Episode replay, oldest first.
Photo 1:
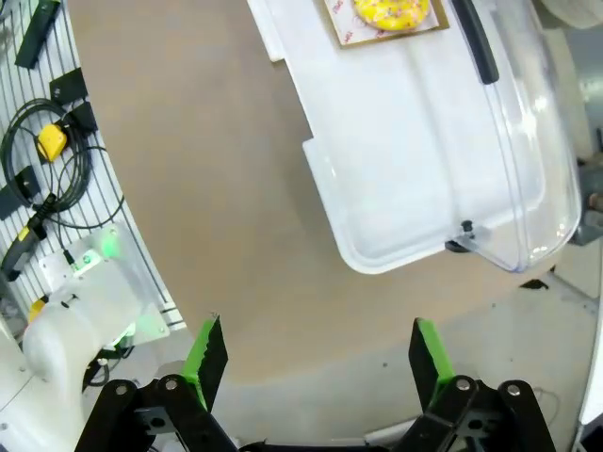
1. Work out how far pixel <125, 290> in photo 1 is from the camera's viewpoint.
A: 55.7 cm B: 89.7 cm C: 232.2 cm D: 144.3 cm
A
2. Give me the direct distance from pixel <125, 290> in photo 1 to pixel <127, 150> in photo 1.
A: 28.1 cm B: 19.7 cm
A
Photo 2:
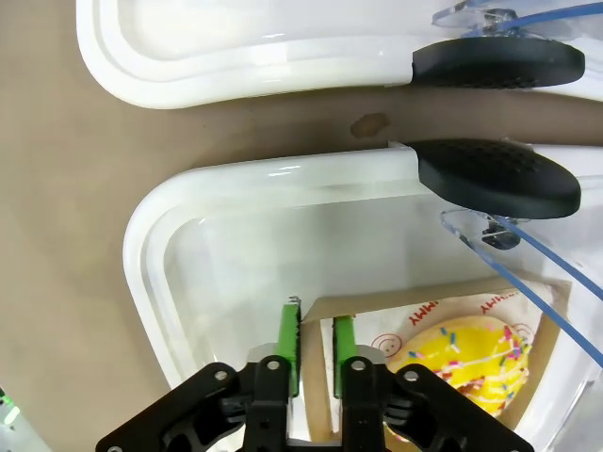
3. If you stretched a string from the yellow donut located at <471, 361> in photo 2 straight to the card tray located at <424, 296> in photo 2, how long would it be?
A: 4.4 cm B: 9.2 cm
A
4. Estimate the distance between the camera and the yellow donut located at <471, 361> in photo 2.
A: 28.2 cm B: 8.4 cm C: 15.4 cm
C
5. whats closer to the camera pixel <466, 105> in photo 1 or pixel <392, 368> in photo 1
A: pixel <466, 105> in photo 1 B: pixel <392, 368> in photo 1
A
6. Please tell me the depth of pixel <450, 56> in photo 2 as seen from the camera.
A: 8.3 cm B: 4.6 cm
A
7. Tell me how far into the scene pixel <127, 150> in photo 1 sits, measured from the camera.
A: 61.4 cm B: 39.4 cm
B
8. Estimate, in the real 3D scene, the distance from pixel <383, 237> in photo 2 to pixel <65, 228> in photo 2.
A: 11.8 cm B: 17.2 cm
B
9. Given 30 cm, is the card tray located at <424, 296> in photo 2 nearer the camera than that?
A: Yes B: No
A
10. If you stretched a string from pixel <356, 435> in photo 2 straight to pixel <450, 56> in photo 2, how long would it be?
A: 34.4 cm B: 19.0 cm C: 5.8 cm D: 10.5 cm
D
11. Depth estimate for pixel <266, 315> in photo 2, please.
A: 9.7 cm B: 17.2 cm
B
